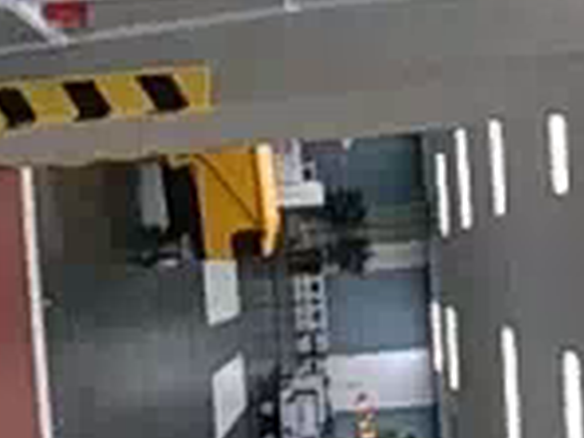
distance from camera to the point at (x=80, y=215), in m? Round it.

Roughly 3.74 m from the viewpoint.

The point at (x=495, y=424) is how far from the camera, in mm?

Maybe 9493 mm.

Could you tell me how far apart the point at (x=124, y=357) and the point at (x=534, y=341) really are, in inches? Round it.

Somewhere around 179 in.

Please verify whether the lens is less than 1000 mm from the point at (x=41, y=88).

no

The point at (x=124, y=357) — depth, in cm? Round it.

That's 421 cm.

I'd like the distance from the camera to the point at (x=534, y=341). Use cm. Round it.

Around 763 cm.

